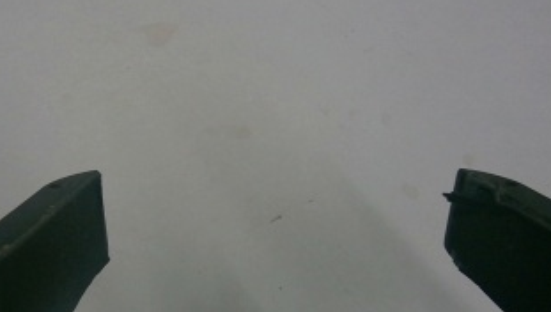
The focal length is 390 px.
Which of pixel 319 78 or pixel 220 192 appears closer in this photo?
pixel 220 192

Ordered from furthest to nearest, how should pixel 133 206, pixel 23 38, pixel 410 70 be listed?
pixel 410 70 → pixel 23 38 → pixel 133 206

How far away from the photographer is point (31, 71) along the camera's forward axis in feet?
0.67

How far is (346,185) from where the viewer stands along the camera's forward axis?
201 millimetres

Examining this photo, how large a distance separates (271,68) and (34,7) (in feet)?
0.51

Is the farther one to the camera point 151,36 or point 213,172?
point 151,36

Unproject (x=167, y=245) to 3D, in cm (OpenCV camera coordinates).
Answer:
(-4.8, 4.0, 16.7)

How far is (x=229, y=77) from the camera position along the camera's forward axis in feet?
0.75

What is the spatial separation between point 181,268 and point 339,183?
89 millimetres

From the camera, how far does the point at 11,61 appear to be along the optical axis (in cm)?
20.6

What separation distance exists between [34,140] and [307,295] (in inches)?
5.95

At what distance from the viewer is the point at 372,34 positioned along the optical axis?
10.79 inches

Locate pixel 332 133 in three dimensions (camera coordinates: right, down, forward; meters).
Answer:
(0.031, -0.012, 0.218)

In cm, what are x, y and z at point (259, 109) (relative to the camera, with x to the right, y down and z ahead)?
(-0.9, -2.6, 21.8)

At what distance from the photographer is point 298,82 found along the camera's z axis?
23.6 cm

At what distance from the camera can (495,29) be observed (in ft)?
0.99

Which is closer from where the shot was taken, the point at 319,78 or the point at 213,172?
the point at 213,172

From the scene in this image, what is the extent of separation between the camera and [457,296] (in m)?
0.18

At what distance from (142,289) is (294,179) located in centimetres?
8.9

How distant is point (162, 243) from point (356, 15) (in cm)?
21.2

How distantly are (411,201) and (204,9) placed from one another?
178 millimetres

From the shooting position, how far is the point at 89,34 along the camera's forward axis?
22.7 cm

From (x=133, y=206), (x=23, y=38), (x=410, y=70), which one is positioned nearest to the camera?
(x=133, y=206)
